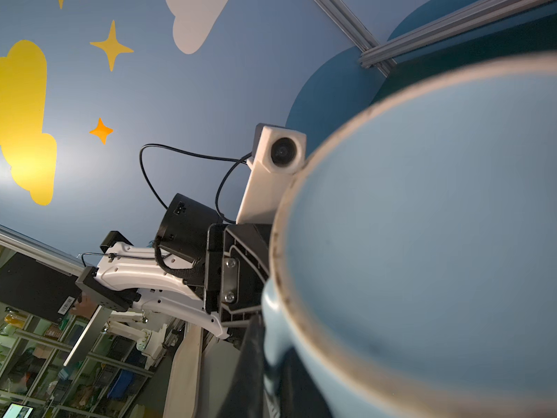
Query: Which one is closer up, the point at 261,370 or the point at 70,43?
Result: The point at 261,370
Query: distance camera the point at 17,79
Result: 50.6 centimetres
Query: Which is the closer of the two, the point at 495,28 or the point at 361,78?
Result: The point at 495,28
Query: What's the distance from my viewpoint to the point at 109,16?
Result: 51.4 centimetres
